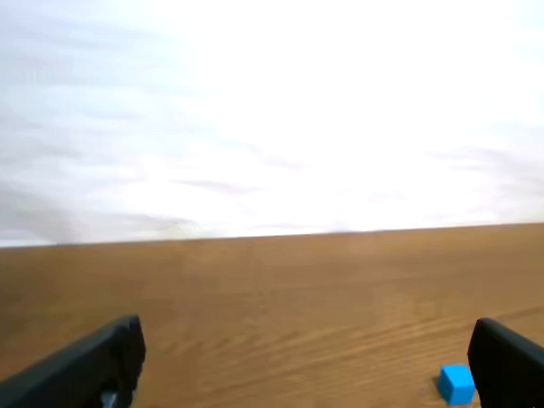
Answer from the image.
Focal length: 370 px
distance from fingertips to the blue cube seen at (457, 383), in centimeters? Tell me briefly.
Roughly 34.1 cm.

